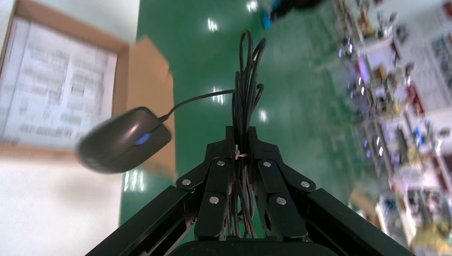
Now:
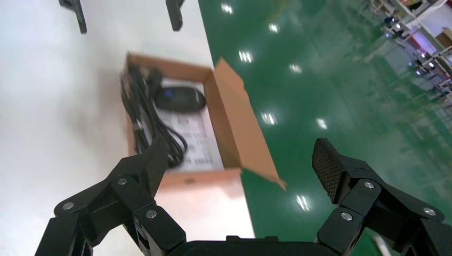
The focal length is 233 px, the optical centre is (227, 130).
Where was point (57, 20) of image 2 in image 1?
out of view
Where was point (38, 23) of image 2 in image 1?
out of view
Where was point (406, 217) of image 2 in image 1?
on the gripper
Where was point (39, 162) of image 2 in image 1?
out of view
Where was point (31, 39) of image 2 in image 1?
out of view
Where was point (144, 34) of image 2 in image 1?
out of view
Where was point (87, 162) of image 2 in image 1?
out of view
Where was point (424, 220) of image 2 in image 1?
on the gripper
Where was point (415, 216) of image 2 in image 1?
on the gripper
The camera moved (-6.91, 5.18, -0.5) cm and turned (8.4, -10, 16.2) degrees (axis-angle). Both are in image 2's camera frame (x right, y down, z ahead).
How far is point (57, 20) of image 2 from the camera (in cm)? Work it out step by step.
Match in image 1: out of view, so can't triangulate
Depth by eye ~ 42.9 cm
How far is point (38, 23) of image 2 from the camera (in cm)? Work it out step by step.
Match in image 1: out of view, so can't triangulate
Depth by eye ~ 40.8 cm
